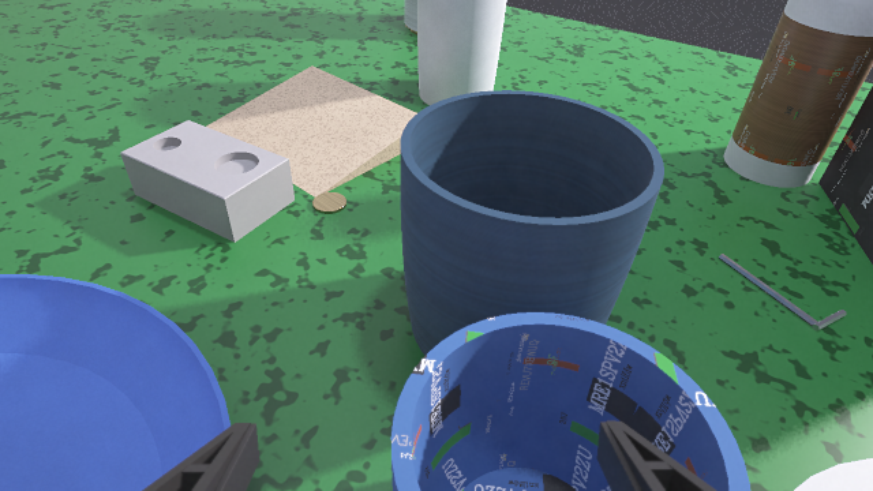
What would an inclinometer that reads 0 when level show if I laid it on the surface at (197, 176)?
1°
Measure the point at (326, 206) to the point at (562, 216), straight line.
12.6 cm
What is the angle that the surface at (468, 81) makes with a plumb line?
3°
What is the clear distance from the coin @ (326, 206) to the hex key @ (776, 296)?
19.4 cm
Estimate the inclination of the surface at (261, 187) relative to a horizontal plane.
90°
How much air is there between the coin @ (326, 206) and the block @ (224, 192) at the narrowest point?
1.1 cm
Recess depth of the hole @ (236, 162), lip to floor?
0.4 cm
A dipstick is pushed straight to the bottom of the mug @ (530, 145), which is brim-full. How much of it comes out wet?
8.0 cm
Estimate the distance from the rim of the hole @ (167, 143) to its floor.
0.5 cm
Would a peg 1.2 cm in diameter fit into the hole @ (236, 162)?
yes
